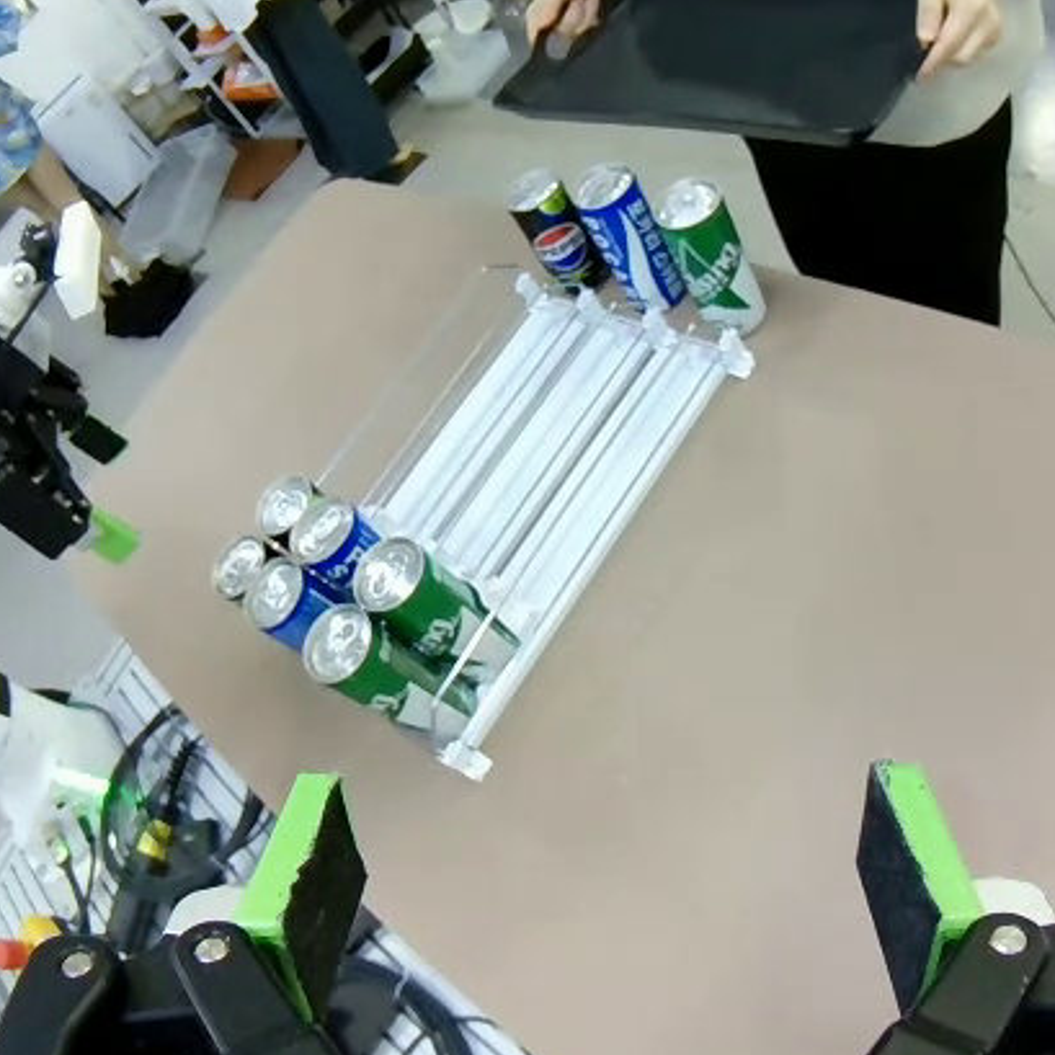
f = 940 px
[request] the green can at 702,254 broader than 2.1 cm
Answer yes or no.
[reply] Yes
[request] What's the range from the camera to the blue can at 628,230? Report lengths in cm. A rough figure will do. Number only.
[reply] 71
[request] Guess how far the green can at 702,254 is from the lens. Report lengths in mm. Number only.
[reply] 669
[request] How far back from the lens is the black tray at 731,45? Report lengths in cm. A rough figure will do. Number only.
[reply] 75
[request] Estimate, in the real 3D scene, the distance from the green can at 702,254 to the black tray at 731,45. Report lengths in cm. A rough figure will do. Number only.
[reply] 23
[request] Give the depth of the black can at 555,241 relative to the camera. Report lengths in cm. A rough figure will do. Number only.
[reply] 78
